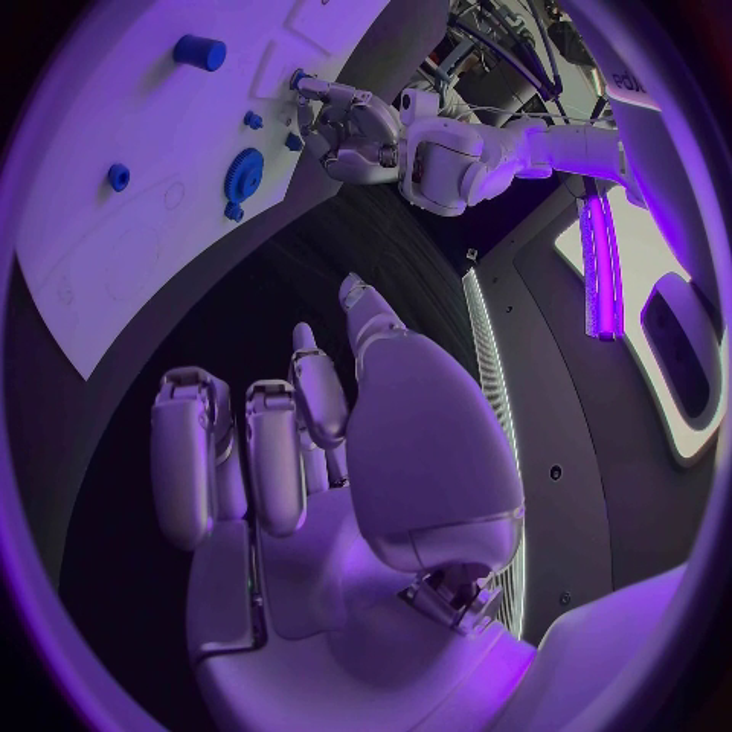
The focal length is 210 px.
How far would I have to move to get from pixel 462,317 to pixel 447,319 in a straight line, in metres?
Roughly 0.51 meters in a straight line.

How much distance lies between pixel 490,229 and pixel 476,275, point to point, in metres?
Roughly 0.56 meters in a straight line.

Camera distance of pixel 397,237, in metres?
It's roughly 1.61 meters from the lens.

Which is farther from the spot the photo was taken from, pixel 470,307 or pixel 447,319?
Pixel 470,307 is further.

